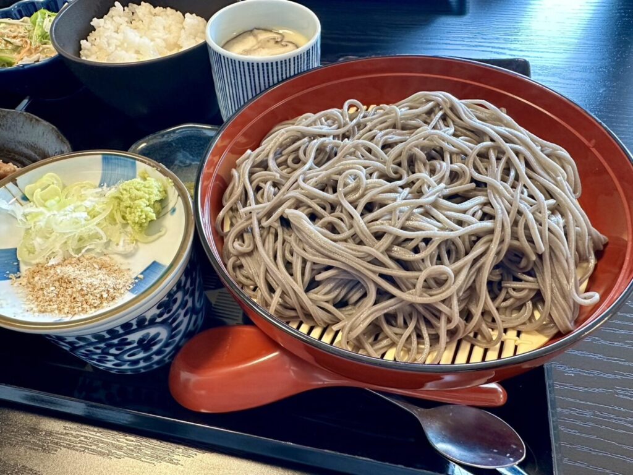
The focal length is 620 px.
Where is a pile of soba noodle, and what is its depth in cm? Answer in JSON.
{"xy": [410, 225], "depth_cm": 28.2}
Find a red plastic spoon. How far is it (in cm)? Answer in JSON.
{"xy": [272, 375], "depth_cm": 28.5}
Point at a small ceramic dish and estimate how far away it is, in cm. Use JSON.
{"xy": [178, 148], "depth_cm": 38.0}
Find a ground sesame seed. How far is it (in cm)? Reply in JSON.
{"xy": [74, 285], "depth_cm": 27.6}
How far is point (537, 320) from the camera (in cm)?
28.0
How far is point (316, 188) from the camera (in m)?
0.306
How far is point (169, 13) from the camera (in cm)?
41.7
